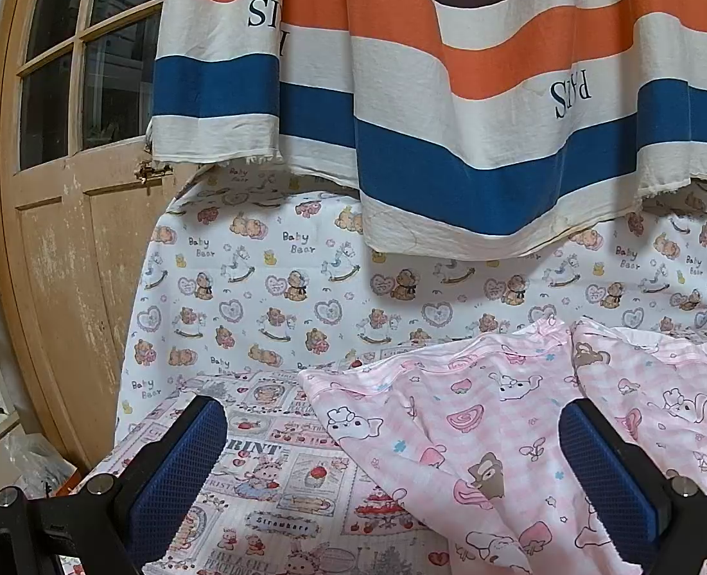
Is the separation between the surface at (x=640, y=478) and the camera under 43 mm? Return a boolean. False
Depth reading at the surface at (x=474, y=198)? I'd estimate 329 mm.
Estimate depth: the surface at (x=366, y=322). 463 mm.
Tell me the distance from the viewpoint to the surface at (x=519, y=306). Roughly 435 mm.
